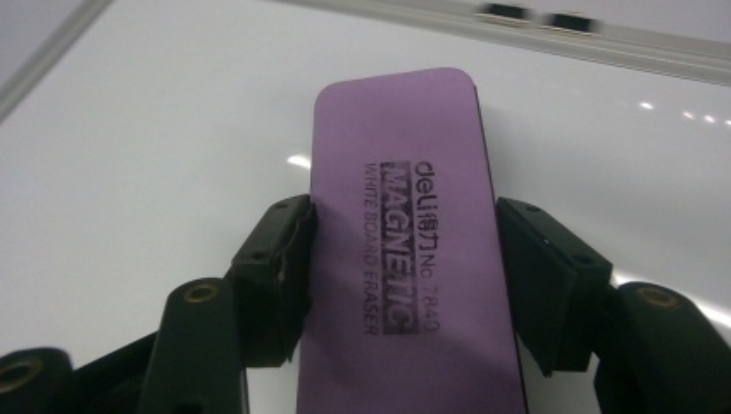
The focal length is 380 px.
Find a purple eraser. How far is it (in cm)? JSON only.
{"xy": [409, 351], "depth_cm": 7.8}
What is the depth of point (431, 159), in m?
0.091
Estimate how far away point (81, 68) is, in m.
0.196
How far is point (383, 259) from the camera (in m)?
0.085
